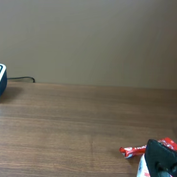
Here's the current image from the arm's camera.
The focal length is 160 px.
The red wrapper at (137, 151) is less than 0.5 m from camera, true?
Yep
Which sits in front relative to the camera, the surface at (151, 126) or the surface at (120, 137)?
The surface at (120, 137)
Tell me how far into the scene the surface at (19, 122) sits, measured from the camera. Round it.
0.39 m
